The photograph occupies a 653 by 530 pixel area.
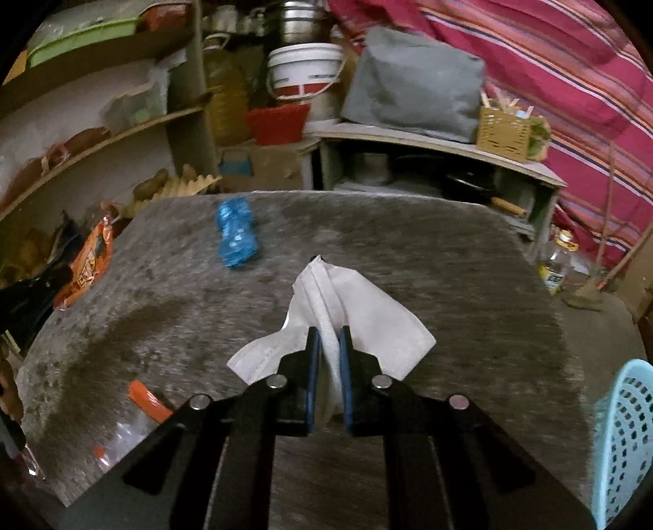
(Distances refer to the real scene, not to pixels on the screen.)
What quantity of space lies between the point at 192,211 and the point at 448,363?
1.487 feet

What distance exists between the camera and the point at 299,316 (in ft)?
0.47

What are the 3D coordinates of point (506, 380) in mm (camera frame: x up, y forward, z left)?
(-94, 154, -149)

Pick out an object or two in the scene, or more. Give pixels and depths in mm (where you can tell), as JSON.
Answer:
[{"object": "clear wrapper", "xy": [118, 440]}, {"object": "white tissue", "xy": [347, 314], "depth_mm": 139}, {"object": "orange strip", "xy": [149, 402], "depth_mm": 135}, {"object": "light blue basket", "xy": [625, 440]}, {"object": "crumpled blue bag", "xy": [237, 235], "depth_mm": 281}]

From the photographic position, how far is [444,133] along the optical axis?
0.62 metres

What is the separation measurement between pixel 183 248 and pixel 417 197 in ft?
1.26

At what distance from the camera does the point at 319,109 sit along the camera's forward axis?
82.8cm

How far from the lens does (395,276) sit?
10.34 inches

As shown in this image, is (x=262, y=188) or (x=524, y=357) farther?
(x=262, y=188)

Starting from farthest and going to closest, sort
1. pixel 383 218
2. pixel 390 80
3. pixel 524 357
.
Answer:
1. pixel 390 80
2. pixel 383 218
3. pixel 524 357

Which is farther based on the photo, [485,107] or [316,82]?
[316,82]

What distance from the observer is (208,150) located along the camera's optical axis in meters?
0.73

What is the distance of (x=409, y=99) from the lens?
2.007 feet

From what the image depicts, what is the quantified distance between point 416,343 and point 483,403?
9.2 cm

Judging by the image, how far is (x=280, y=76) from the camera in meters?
0.76

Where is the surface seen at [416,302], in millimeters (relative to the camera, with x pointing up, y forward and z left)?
(-34, 231, -86)

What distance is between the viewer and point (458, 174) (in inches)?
26.07

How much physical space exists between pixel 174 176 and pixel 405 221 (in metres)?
0.94
